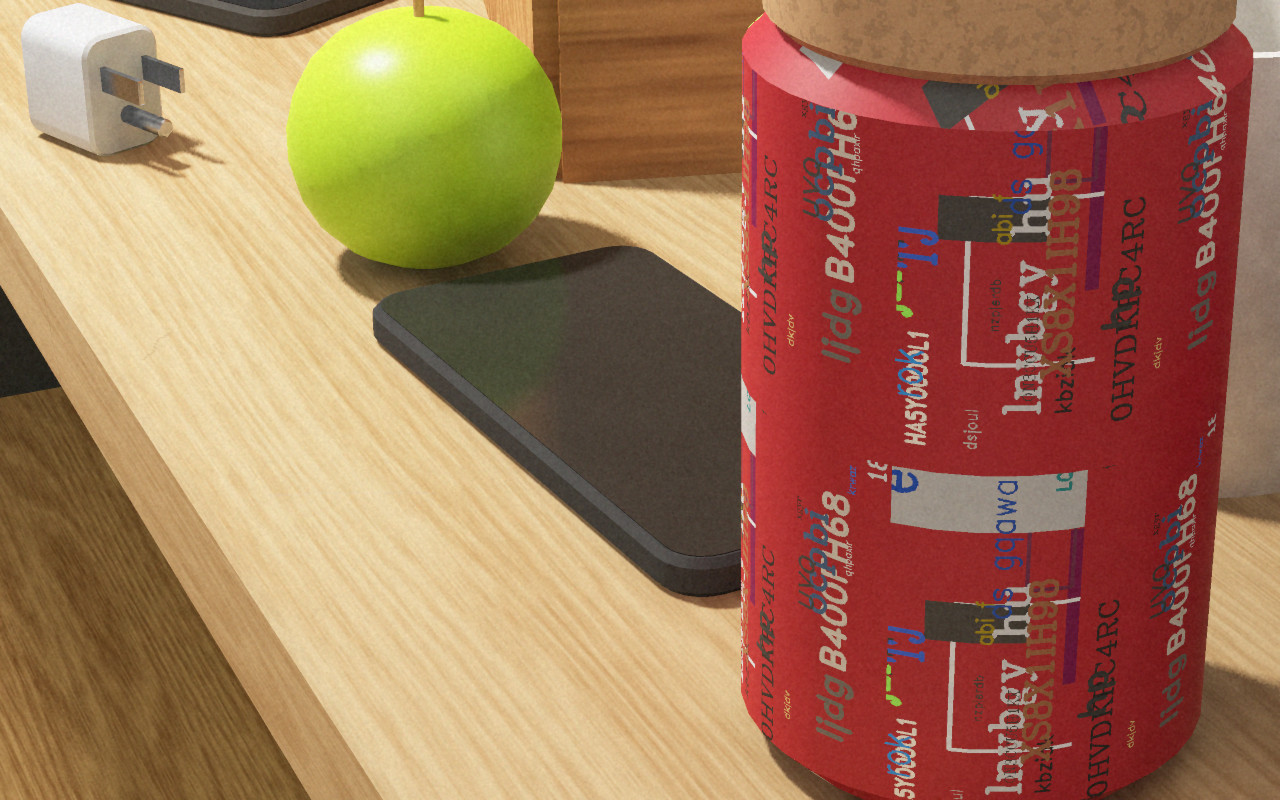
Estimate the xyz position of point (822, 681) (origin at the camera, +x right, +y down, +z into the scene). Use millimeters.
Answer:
(29, 44, 449)

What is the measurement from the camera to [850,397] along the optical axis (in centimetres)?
42.5

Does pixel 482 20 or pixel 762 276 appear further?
pixel 482 20

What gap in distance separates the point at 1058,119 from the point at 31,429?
6.509 ft

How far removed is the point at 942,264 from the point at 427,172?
0.790 feet

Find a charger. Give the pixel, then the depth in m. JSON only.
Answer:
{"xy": [96, 79], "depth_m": 0.725}

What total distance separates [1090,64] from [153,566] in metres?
1.752

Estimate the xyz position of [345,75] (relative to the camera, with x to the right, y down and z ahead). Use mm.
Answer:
(-65, -72, 636)

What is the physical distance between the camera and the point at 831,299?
421 millimetres

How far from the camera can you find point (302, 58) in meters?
0.806

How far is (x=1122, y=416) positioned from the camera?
16.59 inches

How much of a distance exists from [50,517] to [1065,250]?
183.3 centimetres

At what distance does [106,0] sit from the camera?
85.8cm

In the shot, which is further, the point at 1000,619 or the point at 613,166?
the point at 613,166

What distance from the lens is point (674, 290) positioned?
630 mm

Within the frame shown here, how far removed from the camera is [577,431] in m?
0.566

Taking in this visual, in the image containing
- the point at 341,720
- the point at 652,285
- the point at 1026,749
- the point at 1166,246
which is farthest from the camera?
the point at 652,285

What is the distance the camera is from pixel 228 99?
2.542ft
